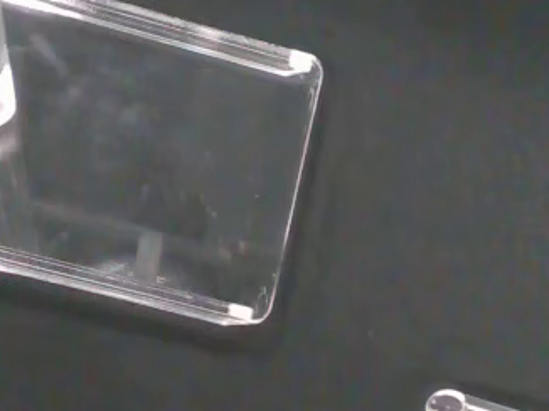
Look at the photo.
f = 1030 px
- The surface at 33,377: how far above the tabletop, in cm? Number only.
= 0.0
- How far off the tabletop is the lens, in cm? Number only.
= 30.4
